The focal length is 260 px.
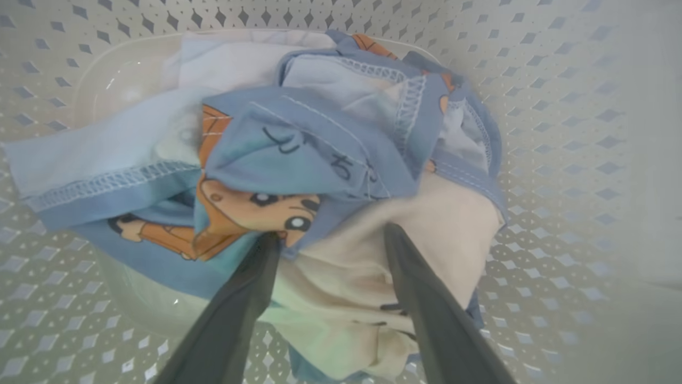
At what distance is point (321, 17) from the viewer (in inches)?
5.42

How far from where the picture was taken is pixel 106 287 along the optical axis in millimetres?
129

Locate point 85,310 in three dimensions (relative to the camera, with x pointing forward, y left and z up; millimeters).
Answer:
(121, 127, -62)

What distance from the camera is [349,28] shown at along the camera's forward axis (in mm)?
149

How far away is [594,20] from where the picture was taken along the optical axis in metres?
0.096

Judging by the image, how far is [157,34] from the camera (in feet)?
0.396

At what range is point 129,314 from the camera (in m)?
0.133

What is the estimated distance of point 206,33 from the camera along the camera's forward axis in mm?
128

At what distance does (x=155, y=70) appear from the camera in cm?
12.6

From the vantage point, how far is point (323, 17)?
138 millimetres
